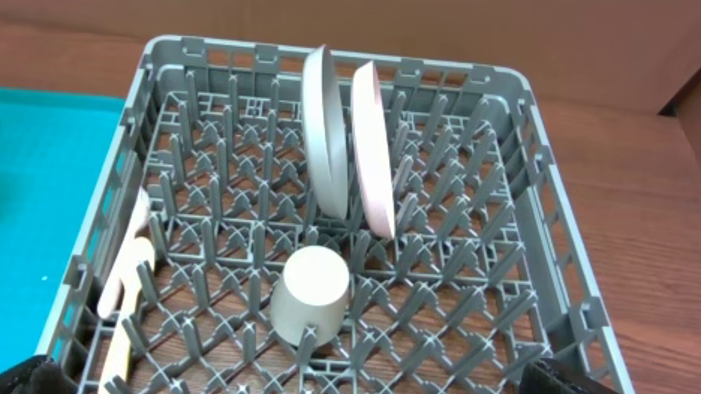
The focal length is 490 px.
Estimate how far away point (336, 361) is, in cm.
48.0
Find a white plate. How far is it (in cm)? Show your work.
Pixel: (322, 123)
Edge pixels: (315, 50), (333, 216)
Size in pixels = sqrt((333 - 315)**2 + (216 - 50)**2) = 167 px
Actual size ~ 16.1 cm
Depth = focal length * actual size / size in pixels = 490 * 16.1 / 167 = 47.2 cm
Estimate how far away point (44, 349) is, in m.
0.386
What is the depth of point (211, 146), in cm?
64.2
